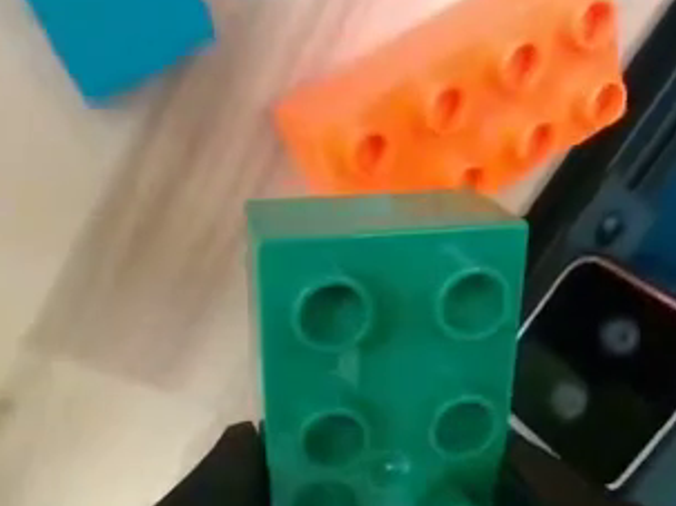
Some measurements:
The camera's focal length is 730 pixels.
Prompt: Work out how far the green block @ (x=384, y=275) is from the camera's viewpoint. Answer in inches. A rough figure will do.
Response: 3 in.

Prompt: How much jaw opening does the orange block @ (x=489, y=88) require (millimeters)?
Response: 35 mm.

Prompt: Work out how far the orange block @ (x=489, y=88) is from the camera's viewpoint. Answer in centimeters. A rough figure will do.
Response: 13 cm.

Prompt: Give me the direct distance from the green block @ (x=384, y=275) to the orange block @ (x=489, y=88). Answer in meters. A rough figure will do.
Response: 0.07 m.

